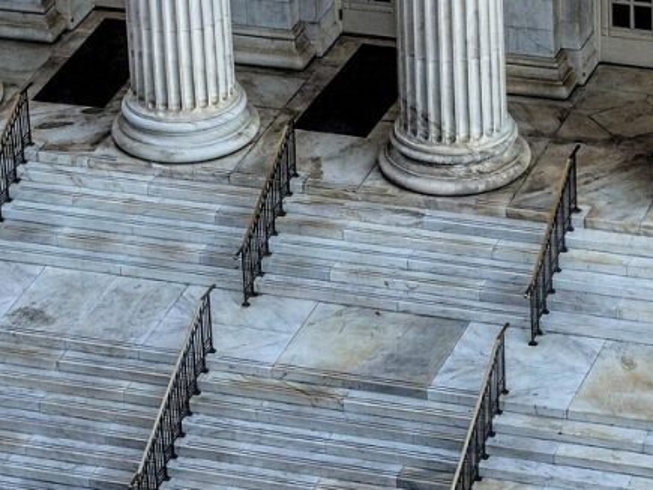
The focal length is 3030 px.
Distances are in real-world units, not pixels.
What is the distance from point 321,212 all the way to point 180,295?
80.3 inches

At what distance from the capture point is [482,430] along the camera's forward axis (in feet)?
111

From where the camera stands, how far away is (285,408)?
34.8 m

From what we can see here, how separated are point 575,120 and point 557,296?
402cm

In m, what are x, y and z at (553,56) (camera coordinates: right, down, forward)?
(2.96, -2.46, 39.54)

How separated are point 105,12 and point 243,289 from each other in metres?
7.34

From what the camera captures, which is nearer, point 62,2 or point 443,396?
point 443,396

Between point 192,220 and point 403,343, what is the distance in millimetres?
3637

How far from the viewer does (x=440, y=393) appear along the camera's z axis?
3438 centimetres

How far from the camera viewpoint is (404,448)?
3413cm

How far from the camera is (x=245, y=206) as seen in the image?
3758 cm

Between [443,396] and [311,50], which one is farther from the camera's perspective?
[311,50]

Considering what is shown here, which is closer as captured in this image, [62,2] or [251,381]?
[251,381]

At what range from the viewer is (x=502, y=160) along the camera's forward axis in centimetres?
3714

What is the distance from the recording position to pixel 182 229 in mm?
37562

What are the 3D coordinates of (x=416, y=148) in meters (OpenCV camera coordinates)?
(1.10, -1.18, 37.06)

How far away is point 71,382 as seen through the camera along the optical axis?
3563cm

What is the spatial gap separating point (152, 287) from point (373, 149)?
3508mm

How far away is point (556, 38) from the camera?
39542mm

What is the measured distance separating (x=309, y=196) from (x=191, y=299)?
2.08 metres

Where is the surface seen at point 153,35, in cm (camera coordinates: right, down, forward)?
(-214, -260, 3761)
